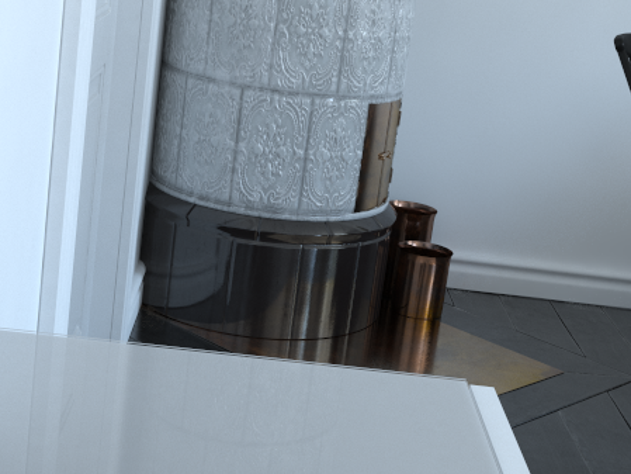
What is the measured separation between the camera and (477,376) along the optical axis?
10.9ft

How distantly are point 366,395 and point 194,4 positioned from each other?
7035 millimetres

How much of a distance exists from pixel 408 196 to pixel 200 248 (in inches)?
36.0

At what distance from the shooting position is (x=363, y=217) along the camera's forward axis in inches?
136

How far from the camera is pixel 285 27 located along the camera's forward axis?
10.5 feet

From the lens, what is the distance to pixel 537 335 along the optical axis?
12.3 ft

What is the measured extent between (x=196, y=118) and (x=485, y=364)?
104cm

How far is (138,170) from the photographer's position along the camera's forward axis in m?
2.90

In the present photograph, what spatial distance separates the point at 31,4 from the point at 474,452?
859 centimetres

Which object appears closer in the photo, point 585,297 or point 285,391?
point 585,297

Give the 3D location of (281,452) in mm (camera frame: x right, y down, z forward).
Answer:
(-267, 1718, 9975)

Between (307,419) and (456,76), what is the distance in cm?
644

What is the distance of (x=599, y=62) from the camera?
3.93 meters

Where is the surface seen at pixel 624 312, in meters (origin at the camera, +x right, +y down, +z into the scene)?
(1.02, 0.25, 4.09)

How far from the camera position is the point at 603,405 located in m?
3.25

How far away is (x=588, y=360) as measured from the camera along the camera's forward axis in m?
3.57

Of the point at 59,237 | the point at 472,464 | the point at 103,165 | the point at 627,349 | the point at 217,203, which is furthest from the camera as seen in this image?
the point at 472,464

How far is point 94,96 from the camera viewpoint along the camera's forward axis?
8.61ft

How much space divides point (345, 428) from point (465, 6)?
6.52 meters

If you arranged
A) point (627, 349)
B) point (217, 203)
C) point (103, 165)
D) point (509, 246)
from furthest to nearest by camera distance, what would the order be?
point (509, 246)
point (627, 349)
point (217, 203)
point (103, 165)

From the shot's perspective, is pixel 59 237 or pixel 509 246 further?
pixel 509 246

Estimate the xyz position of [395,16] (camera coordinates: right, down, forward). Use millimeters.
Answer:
(218, -600, 3340)

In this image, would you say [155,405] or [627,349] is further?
[155,405]
